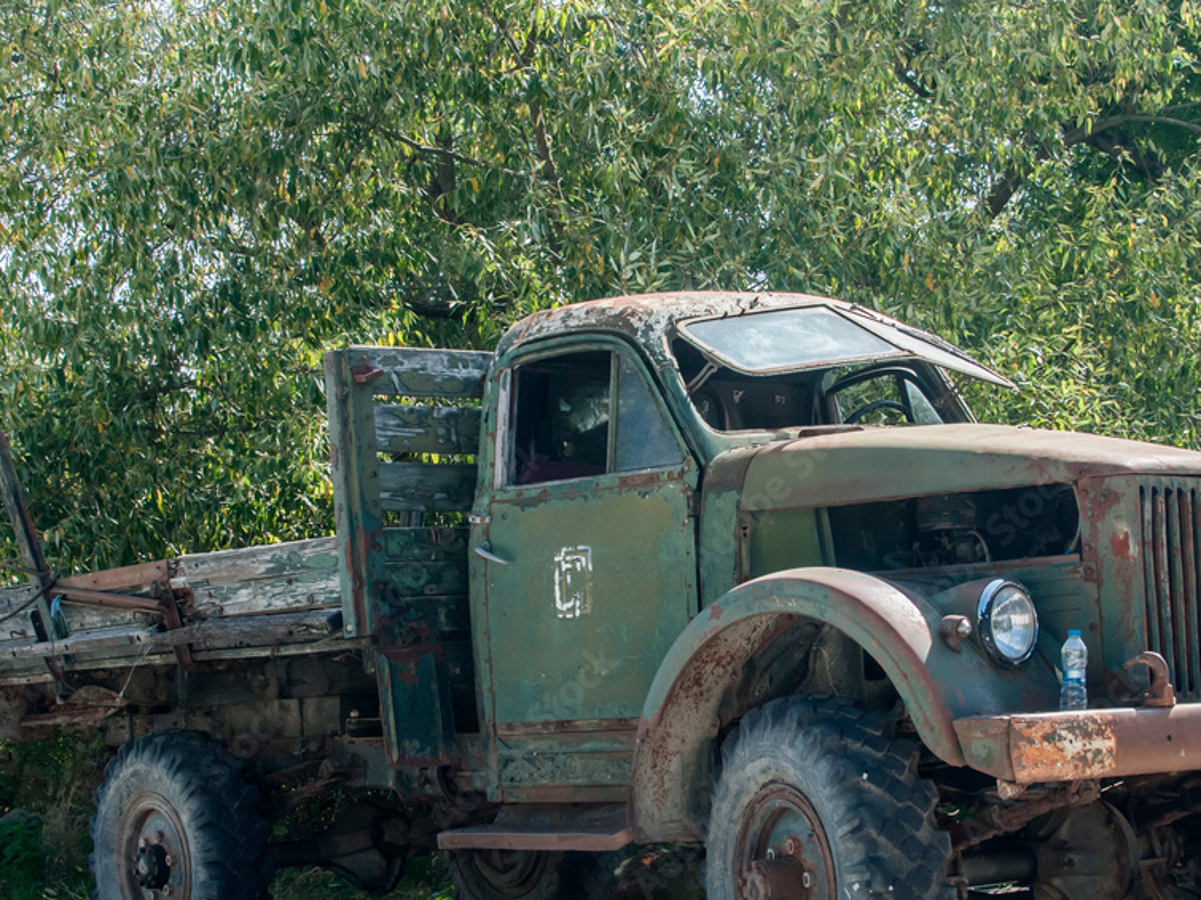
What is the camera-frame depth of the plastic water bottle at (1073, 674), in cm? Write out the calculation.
Opposite edges: (1074, 628), (1073, 710)
Actual size parallel to the image plane ≈ 22.2 cm
Size in pixels = √((1074 − 1073)² + (710 − 628)²) = 82 px
Focal length ≈ 1590 px
Depth = focal length × actual size ÷ size in pixels = 1590 × 22.2 ÷ 82 = 430.5 cm
